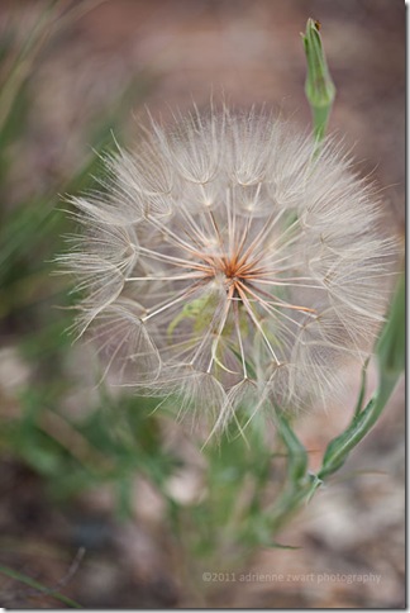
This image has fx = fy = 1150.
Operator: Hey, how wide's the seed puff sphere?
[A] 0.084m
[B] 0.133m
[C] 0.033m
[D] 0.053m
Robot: [A] 0.084m
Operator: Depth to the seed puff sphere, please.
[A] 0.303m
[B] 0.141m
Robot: [A] 0.303m
